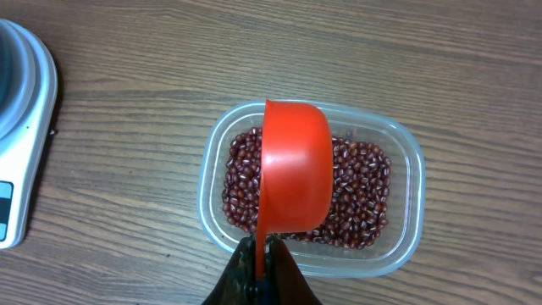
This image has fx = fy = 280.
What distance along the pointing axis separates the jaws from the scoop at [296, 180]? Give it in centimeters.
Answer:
1.7
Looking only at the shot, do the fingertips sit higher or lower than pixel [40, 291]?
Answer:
Higher.
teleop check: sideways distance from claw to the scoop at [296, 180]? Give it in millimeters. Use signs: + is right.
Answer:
+11
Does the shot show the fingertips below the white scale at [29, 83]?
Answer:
Yes.
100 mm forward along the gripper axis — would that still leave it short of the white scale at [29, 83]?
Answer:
Yes.
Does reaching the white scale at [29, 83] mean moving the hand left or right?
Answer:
left
